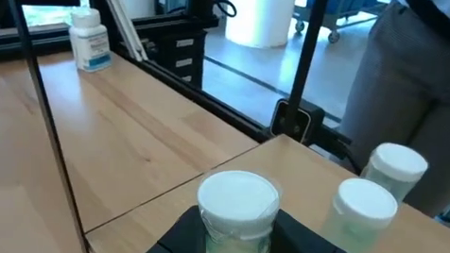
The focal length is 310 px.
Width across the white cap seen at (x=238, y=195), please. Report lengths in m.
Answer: 0.025 meters
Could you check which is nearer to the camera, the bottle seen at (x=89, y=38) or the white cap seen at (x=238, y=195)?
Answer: the white cap
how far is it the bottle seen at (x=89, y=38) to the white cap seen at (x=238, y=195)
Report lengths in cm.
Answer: 45.1 centimeters
